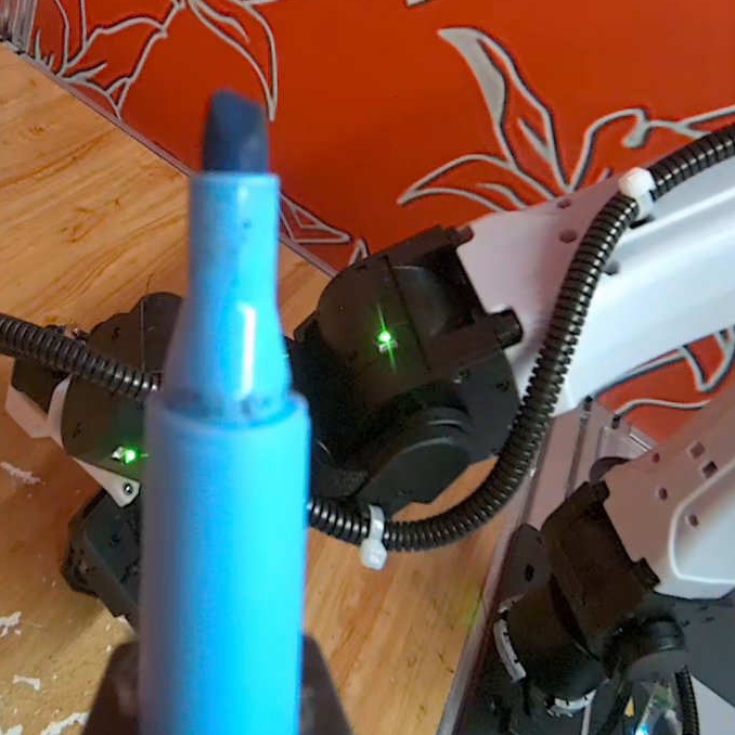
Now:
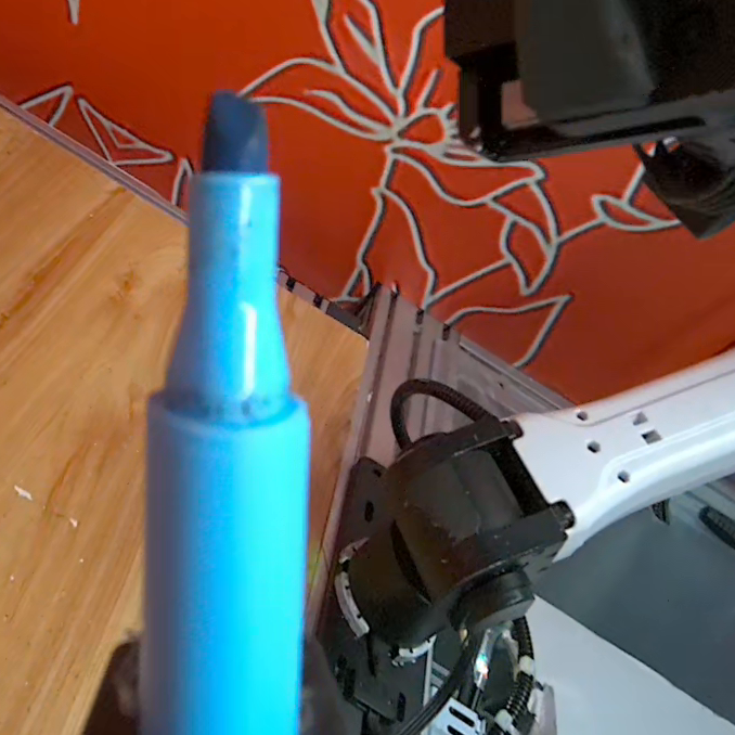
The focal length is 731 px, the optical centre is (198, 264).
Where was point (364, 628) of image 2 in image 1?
[521, 672]
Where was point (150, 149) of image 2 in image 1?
[329, 229]
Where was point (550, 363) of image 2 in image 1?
hidden
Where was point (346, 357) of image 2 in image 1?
hidden
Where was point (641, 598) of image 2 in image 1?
out of view
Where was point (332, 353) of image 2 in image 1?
hidden
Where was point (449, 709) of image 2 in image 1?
out of view
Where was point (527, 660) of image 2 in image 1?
out of view
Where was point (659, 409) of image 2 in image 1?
moved
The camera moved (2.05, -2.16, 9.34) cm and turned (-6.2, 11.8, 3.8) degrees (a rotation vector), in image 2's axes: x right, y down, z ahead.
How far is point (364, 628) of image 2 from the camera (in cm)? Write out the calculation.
In image 1: (521, 672)
Lens distortion: small, but non-square pixels can throw off triangulation
Depth by eye: about 43.8 cm
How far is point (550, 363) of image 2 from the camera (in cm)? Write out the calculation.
In image 1: hidden, so can't triangulate
Depth by eye: about 70.3 cm
